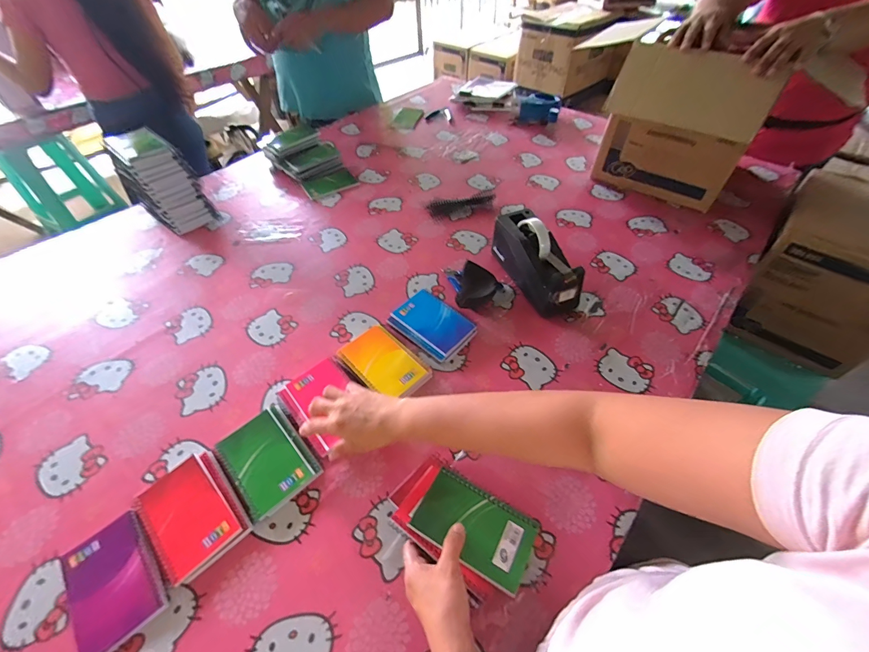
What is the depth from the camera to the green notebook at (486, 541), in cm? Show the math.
Opposite edges: (403, 498), (525, 571)
True span parallel to the image plane ≈ 16.5 cm
Span in the image = √((525 − 403)² + (571 − 498)²) = 142 px
Focal length ≈ 370 px
Distance = focal length × true span / span in the image = 370 × 16.5 / 142 = 43.0 cm
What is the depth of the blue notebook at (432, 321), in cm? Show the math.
Opposite edges: (403, 303), (462, 348)
True span parallel to the image plane ≈ 12.9 cm
Span in the image = √((462 − 403)² + (348 − 303)²) = 74 px
Distance = focal length × true span / span in the image = 370 × 12.9 / 74 = 64.5 cm
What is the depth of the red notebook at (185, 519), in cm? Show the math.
Opposite edges: (151, 543), (234, 491)
True span parallel to the image plane ≈ 12.3 cm
Span in the image = √((234 − 151)² + (543 − 491)²) = 98 px
Distance = focal length × true span / span in the image = 370 × 12.3 / 98 = 46.4 cm
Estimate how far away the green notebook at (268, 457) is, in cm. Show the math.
Opposite edges: (239, 427), (290, 500)
True span parallel to the image plane ≈ 12.1 cm
Span in the image = √((290 − 239)² + (500 − 427)²) = 89 px
Distance = focal length × true span / span in the image = 370 × 12.1 / 89 = 50.3 cm
